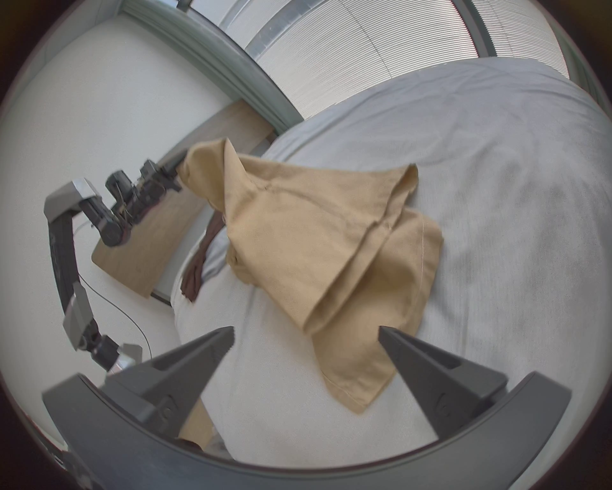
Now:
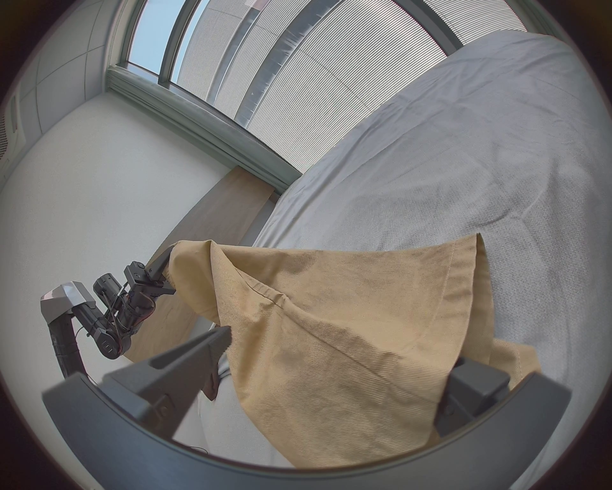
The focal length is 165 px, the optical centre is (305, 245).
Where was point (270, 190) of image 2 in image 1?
[269, 129]
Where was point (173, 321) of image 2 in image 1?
[158, 239]
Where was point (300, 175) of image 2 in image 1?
[302, 120]
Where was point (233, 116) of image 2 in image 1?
[245, 47]
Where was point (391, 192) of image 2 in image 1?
[373, 141]
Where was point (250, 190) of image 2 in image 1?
[249, 125]
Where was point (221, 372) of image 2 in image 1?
[204, 275]
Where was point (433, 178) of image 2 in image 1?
[405, 137]
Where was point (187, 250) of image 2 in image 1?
[206, 145]
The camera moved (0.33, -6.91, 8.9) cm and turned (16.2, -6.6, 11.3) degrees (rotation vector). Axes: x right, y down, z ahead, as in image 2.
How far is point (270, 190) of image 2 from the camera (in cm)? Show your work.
Match in image 1: (269, 129)
Lens distortion: too large to triangulate
Depth: about 133.4 cm
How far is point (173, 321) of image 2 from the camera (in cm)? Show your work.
Match in image 1: (158, 239)
Lens distortion: too large to triangulate
Depth: about 66.3 cm
